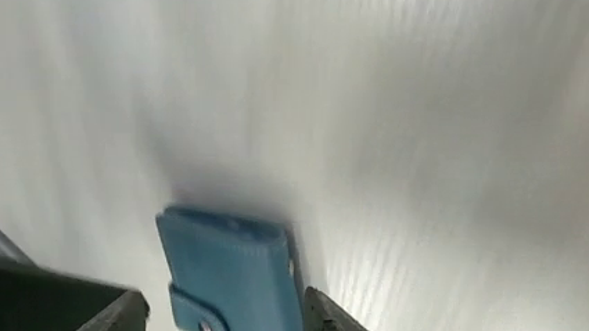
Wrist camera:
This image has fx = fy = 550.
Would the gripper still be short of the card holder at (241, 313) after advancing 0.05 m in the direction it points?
no
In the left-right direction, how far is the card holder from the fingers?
About 0.005 m to the right.
